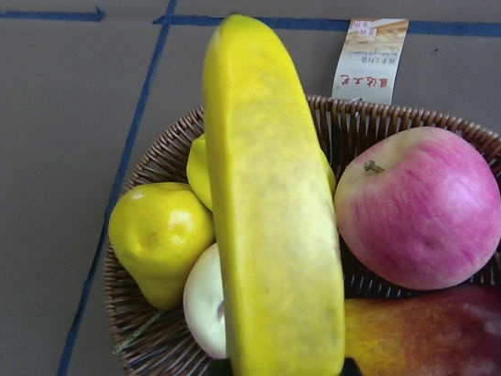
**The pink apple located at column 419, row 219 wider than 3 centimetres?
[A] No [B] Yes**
[B]

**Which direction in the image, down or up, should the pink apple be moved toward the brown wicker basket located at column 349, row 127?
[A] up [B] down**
[A]

